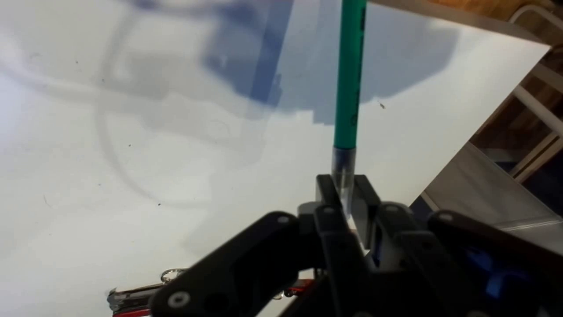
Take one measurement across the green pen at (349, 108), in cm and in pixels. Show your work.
Actual size ≈ 1.0 cm
Endpoints: (336, 107), (358, 109)
Size in the image = sqrt((358 - 336)^2 + (109 - 107)^2) = 22 px
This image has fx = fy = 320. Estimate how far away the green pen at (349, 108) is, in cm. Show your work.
Depth = focal length * actual size / size in the image = 320 * 1.0 / 22 = 14.5 cm
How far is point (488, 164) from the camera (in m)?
1.155
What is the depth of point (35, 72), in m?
0.164
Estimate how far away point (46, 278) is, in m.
0.298
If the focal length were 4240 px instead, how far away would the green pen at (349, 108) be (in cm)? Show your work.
Depth = focal length * actual size / size in the image = 4240 * 1.0 / 22 = 192.7 cm
